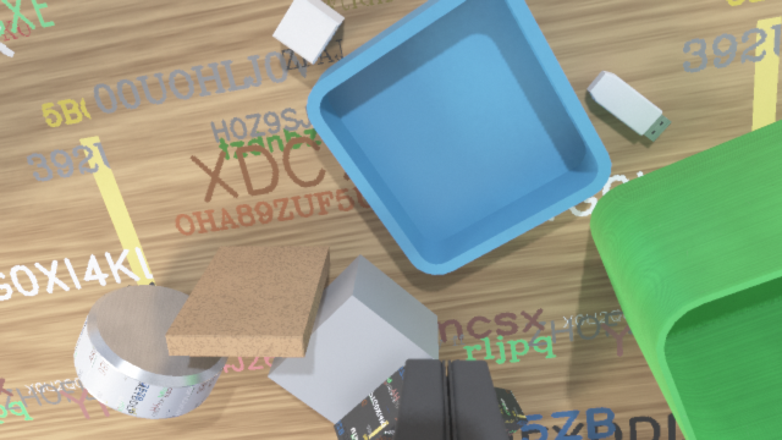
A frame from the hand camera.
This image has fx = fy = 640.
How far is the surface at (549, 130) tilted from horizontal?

0 degrees.

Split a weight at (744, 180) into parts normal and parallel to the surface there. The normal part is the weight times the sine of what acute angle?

0 degrees.

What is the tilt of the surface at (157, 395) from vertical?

69 degrees.

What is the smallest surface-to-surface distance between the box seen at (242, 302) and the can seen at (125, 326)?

3.1 centimetres.

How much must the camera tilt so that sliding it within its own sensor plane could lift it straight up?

65 degrees.

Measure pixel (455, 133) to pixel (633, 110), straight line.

9.7 centimetres.

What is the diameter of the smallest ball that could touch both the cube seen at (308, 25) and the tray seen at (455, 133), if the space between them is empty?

0.8 centimetres.

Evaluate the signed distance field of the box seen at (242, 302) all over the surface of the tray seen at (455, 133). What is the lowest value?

4.8 centimetres.

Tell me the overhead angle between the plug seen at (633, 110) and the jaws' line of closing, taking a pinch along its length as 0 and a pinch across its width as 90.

34 degrees.

